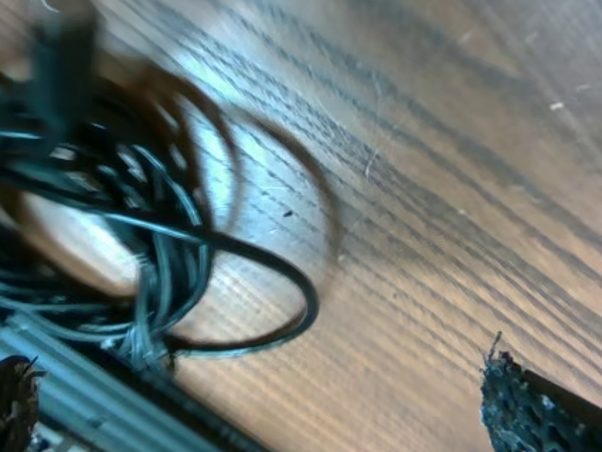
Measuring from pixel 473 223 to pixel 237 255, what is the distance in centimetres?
8.8

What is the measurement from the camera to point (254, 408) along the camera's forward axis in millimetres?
242

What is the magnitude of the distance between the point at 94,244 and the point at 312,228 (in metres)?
0.10

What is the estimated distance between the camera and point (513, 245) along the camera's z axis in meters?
0.16

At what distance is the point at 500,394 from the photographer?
0.09 m

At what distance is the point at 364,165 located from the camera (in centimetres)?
15.3

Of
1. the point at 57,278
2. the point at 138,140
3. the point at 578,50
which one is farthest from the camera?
the point at 57,278

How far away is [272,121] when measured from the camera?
0.15 metres

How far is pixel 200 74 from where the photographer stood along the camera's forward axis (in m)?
0.14

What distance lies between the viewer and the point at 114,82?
0.15 meters

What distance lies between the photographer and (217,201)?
0.17 meters

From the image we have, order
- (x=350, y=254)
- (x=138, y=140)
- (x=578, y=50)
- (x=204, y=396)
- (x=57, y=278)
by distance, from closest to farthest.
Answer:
1. (x=578, y=50)
2. (x=138, y=140)
3. (x=350, y=254)
4. (x=57, y=278)
5. (x=204, y=396)

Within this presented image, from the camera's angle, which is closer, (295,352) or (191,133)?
(191,133)

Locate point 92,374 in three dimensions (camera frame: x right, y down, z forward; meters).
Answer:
(-0.105, 0.075, 0.225)

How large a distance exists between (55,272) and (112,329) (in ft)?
0.13

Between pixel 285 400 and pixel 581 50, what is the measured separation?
0.625 ft

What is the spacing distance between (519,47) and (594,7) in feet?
0.06

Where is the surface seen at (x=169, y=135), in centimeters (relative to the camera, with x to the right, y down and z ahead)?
(-4.6, -3.2, 15.8)

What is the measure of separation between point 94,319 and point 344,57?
15.6 centimetres

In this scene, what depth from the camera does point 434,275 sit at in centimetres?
17.4

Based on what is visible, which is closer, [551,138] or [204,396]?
[551,138]

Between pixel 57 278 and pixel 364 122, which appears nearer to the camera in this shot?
pixel 364 122

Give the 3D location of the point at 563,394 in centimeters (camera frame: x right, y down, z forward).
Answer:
(4.4, 2.8, 8.0)
